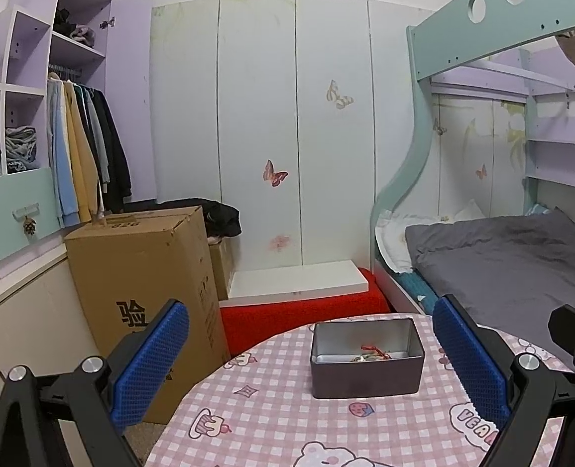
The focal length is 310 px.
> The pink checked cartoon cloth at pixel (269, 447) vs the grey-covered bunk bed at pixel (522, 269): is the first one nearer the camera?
Yes
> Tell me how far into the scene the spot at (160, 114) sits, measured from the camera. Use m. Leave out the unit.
1.361
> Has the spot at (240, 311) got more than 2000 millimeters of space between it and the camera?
No
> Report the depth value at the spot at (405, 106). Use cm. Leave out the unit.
141.3
